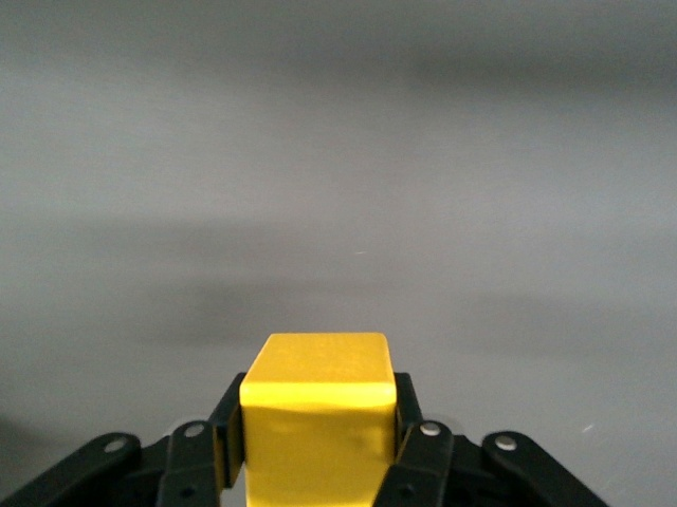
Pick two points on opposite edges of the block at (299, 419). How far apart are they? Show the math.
Physical span ~ 4.6 cm
Endpoints: (243, 419), (394, 419)
Span in the image = 394 - 243 = 151 px
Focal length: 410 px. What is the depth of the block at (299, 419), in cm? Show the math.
Distance from the camera = focal length * physical span / span in the image = 410 * 4.6 / 151 = 12.5 cm
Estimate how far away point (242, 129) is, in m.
0.346
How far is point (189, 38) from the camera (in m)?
0.331
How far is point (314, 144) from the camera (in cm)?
34.6
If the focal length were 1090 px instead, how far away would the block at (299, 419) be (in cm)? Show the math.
Distance from the camera = focal length * physical span / span in the image = 1090 * 4.6 / 151 = 33.2 cm
